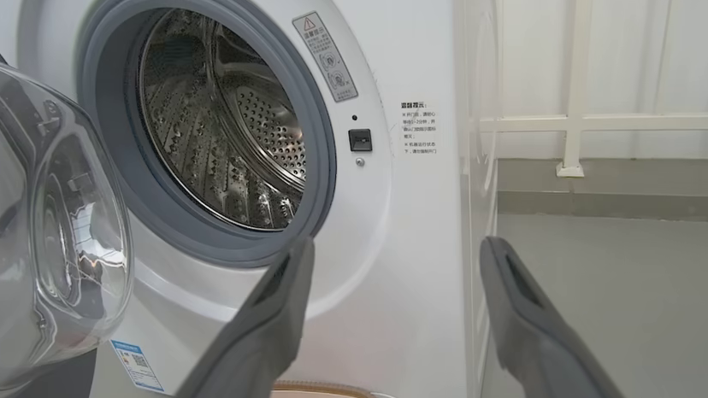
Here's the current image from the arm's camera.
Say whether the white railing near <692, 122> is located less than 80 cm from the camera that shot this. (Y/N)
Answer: N
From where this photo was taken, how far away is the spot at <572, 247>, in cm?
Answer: 100.3 cm, roughly.
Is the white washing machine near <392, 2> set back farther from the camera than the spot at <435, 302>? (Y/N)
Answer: N
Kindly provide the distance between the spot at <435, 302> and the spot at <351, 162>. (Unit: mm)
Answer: About 169 mm.
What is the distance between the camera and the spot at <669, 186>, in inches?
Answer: It's 41.6 in away.
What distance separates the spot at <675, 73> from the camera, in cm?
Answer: Roughly 109.2 cm.
